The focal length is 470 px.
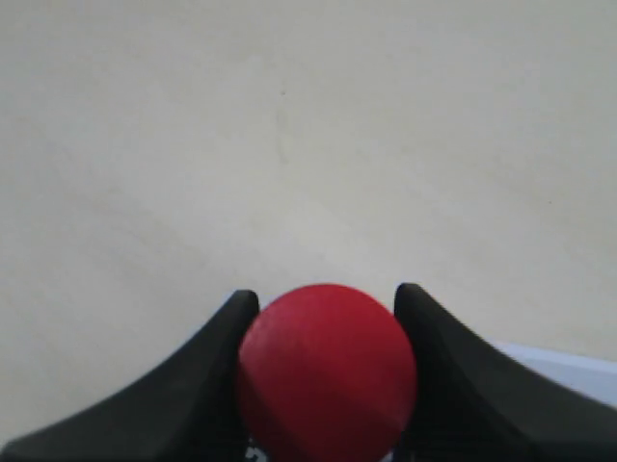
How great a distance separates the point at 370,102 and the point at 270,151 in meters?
0.05

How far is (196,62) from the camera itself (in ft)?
0.80

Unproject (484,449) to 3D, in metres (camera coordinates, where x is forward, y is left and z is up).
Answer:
(0.060, -0.022, -0.030)

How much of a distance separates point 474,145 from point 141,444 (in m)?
0.18

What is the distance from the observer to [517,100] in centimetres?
20.6

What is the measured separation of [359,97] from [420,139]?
0.04 m

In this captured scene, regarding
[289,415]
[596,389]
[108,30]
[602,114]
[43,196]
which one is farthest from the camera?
[108,30]

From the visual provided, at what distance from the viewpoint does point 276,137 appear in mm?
221

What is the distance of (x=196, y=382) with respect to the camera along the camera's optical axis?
0.07 metres

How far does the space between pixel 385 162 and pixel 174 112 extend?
0.11 m

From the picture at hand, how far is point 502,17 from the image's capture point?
22.1cm

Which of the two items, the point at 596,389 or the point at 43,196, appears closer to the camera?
the point at 596,389

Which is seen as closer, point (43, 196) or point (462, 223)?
point (462, 223)

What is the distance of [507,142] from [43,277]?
0.698 ft

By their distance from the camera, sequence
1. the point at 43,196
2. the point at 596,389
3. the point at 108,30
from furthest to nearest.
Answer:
1. the point at 108,30
2. the point at 43,196
3. the point at 596,389

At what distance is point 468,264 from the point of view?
18.7 centimetres

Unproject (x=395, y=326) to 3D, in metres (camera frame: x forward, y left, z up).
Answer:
(0.091, -0.017, -0.022)

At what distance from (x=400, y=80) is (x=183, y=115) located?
4.15 inches

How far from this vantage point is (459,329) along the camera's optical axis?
91 mm

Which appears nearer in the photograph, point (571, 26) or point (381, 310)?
point (381, 310)

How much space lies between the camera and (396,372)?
8.6 centimetres

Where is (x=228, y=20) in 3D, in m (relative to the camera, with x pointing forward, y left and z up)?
(0.249, 0.041, 0.100)

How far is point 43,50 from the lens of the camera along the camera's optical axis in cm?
26.5
